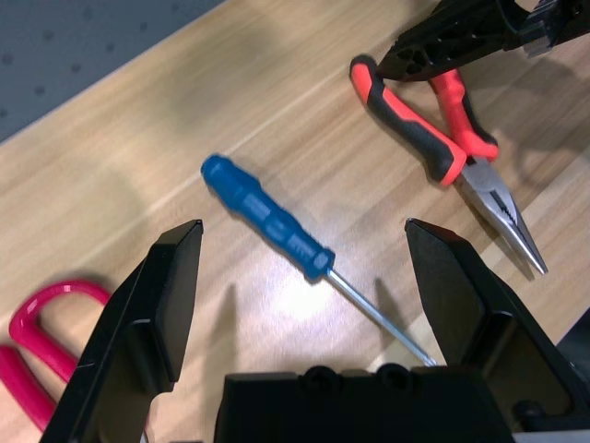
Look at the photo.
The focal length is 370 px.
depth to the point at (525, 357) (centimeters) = 7.5
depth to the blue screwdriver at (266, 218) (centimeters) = 18.1
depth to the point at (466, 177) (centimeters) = 19.6
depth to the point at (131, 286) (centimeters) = 8.8
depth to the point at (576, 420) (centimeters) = 6.1
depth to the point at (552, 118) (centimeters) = 22.2
